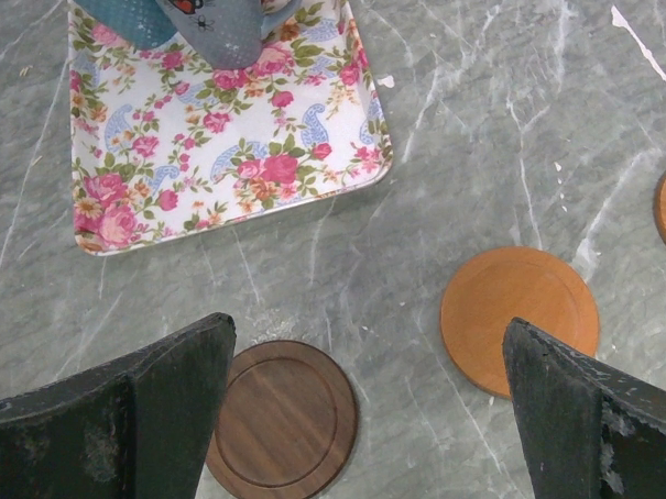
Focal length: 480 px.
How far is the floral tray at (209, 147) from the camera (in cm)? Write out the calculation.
Real size ≈ 22.3 cm
Edges: (72, 129), (383, 120)
Size in pixels = √((383 - 72)² + (129 - 120)²) = 311 px
Distance from the camera = focal length × real size / size in pixels = 480 × 22.3 / 311 = 34.4 cm
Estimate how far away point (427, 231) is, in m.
0.303
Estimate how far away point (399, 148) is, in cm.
32.5
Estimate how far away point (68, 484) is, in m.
0.073
